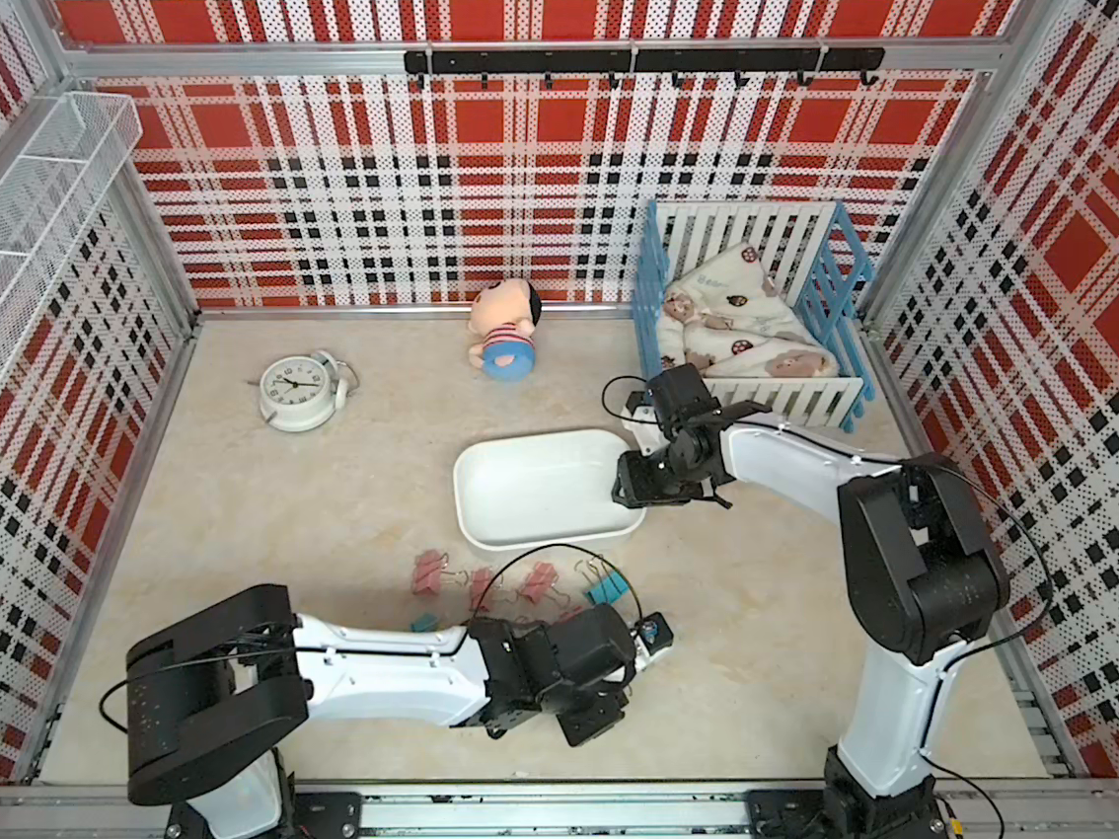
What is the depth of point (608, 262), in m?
1.24
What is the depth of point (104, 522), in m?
1.04
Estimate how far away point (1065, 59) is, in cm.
85.8
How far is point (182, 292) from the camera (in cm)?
123.9
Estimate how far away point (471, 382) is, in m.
1.14
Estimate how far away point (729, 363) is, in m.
1.09
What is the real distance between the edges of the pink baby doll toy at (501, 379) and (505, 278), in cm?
16.5
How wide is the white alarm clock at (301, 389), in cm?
14.3
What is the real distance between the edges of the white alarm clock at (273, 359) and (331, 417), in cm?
12.6
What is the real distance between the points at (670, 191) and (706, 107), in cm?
14.6
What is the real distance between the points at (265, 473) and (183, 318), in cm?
35.6
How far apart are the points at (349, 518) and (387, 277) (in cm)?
45.6
